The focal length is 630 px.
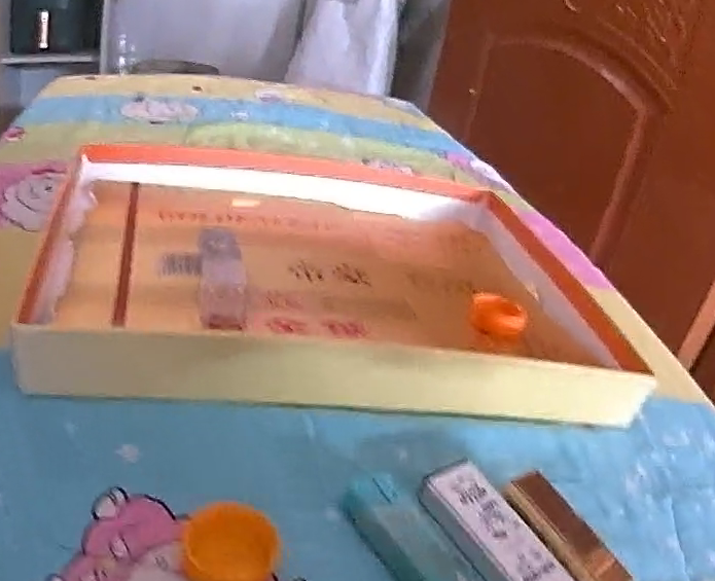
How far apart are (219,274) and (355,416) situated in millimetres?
88

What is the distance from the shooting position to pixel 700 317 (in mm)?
738

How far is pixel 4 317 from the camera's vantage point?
0.866ft

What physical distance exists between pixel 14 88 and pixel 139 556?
199.8cm

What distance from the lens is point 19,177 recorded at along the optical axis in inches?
16.44

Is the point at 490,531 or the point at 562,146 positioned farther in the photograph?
the point at 562,146

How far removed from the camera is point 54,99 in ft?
2.12

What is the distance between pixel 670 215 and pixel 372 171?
0.53 meters

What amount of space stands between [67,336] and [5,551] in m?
0.08

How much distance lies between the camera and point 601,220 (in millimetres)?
912

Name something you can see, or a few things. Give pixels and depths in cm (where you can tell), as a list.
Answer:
- clear block [224,276]
- orange cap [497,317]: 33.3 cm
- teal box [428,567]: 19.1 cm
- white box [505,567]: 19.9 cm
- gold box [567,541]: 21.1 cm
- orange-rimmed shallow box [325,378]: 25.2 cm

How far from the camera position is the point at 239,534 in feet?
0.60

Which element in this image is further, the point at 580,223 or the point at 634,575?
the point at 580,223

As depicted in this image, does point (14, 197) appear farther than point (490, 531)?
Yes

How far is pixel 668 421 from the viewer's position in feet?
1.10

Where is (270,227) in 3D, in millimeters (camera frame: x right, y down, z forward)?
(-54, -40, 400)

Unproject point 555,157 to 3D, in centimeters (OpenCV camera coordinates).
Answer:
(33.1, -23.1, 101.1)

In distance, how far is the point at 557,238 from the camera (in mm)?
551
